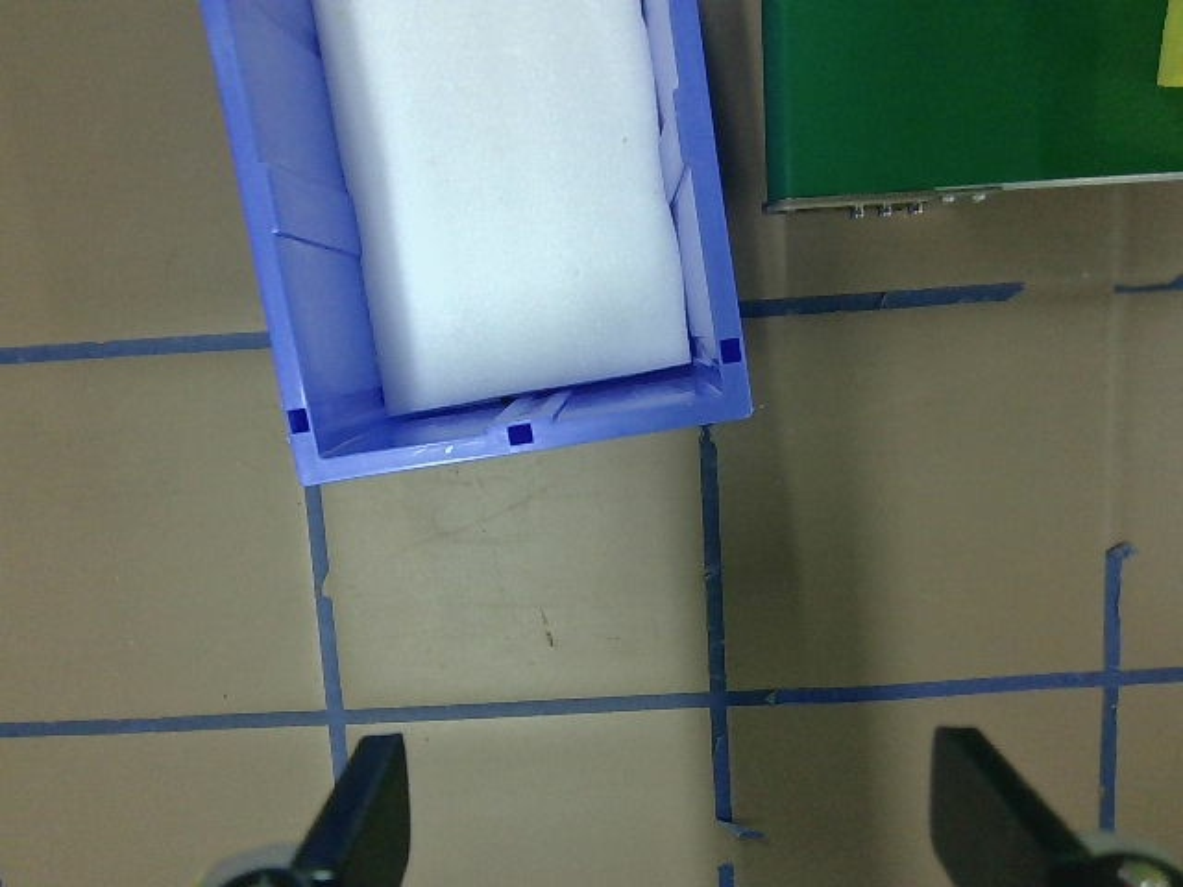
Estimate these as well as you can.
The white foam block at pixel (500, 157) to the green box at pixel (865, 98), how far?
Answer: Around 18.8 cm.
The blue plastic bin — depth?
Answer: It's about 38.9 cm away.
